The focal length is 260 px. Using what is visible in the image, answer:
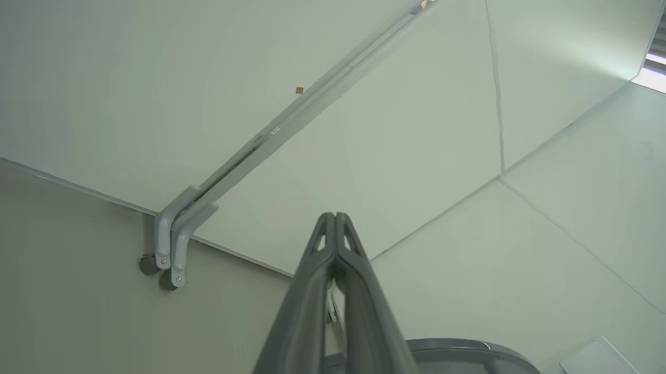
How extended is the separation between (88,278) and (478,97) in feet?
4.12

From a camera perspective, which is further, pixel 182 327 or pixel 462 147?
pixel 462 147

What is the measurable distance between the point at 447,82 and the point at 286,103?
514 mm

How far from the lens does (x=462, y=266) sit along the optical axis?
106.7cm

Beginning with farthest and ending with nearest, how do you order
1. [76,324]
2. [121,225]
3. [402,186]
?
[402,186] > [121,225] > [76,324]

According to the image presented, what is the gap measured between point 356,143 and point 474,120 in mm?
463

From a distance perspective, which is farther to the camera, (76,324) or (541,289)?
(541,289)

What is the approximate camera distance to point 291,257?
1090 mm

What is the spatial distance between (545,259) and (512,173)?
408 millimetres

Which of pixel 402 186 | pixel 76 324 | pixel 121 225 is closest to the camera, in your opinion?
pixel 76 324

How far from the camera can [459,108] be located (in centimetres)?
88.3

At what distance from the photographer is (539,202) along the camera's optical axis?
3.391ft

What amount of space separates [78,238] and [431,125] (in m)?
1.10

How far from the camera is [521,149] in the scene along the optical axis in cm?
112.6

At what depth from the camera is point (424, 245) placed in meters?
1.21

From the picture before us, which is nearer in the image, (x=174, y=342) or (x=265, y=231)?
(x=174, y=342)

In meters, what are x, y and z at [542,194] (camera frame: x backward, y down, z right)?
(-1.042, 0.060, 0.879)

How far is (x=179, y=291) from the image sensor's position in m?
0.76

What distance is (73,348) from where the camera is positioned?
476mm

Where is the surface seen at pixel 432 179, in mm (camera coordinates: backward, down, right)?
(-1066, -3, 416)

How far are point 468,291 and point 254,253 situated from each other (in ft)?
2.86

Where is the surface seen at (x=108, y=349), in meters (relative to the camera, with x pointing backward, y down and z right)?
(-0.523, 0.373, -0.493)

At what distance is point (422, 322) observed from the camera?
1032mm
